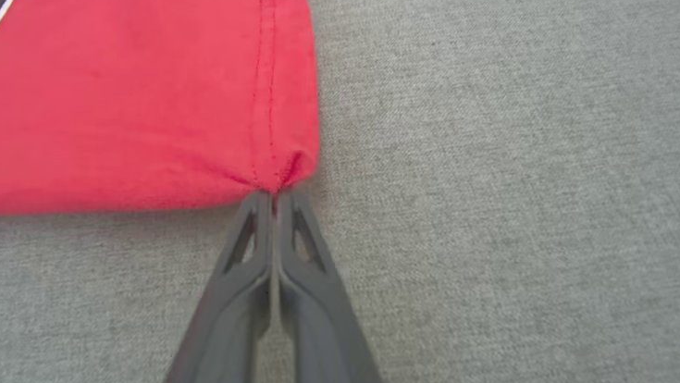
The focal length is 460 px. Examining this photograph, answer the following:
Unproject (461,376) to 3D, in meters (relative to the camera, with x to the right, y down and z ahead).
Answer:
(0.029, 0.044, 0.110)

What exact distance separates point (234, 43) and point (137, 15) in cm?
5.1

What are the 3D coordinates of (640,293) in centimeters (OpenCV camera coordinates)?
(7.6, 2.6, 12.0)

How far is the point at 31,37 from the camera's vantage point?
0.587ft

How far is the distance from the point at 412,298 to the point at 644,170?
0.078 metres

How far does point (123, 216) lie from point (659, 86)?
0.176m

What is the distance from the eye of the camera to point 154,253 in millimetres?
128

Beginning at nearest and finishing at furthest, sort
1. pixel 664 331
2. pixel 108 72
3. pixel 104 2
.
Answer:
pixel 664 331 → pixel 108 72 → pixel 104 2

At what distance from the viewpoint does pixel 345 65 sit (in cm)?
16.5

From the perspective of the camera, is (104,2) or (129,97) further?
(104,2)

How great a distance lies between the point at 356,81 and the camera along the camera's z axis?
16.0cm

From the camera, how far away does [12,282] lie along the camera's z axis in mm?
124

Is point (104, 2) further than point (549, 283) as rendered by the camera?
Yes

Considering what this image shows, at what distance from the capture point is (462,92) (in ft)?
0.509

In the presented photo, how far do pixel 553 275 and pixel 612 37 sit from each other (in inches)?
3.83

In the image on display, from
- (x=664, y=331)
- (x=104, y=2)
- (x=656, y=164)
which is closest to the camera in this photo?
(x=664, y=331)

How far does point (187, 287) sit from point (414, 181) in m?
0.072

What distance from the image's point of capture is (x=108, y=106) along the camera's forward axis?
151 mm

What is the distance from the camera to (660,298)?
0.392 feet

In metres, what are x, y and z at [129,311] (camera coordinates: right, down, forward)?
(-0.058, 0.033, 0.119)

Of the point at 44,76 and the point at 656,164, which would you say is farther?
the point at 44,76

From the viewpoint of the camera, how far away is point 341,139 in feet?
0.478

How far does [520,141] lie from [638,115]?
3.9 centimetres
